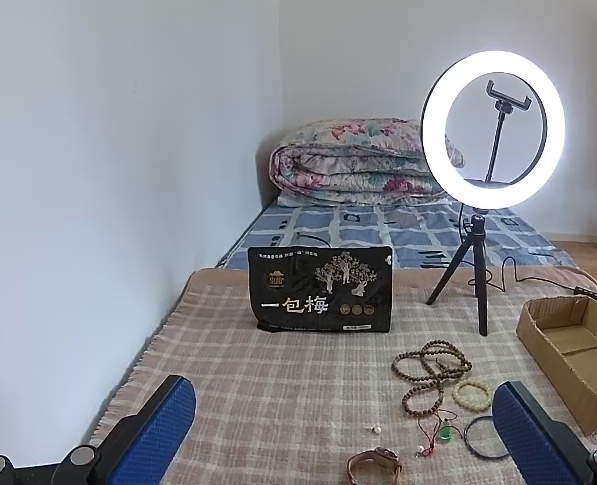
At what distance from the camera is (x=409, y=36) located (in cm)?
150.1

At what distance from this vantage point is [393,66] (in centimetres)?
157.3

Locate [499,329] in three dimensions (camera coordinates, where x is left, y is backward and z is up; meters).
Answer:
(-0.351, -0.545, -0.148)

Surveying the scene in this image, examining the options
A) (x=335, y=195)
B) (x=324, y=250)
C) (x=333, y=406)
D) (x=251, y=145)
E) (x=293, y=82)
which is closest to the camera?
(x=333, y=406)

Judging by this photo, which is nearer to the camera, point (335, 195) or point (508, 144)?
point (335, 195)

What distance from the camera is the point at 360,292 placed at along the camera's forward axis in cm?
56.7

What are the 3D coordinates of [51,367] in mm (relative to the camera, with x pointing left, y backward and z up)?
(320, -354, -146)

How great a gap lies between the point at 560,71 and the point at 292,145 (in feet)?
4.995

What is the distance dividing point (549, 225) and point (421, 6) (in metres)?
1.421

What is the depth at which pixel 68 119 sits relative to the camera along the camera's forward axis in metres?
0.391

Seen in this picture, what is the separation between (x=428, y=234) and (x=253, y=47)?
3.005ft

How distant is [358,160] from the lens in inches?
51.96

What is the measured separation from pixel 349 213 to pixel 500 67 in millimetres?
885

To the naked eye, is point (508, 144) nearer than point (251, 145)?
No

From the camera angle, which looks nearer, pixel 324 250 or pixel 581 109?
pixel 324 250

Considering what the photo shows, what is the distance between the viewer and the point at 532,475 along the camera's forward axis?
0.064 meters

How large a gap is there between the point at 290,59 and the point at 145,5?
124.2 cm

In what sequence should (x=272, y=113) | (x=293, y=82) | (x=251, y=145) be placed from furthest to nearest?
1. (x=293, y=82)
2. (x=272, y=113)
3. (x=251, y=145)

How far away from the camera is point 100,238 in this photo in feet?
1.578

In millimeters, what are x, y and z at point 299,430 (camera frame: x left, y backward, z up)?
(3, -396, -229)

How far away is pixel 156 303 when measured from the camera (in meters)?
0.640

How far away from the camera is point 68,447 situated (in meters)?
0.347

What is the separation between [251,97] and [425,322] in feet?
3.275
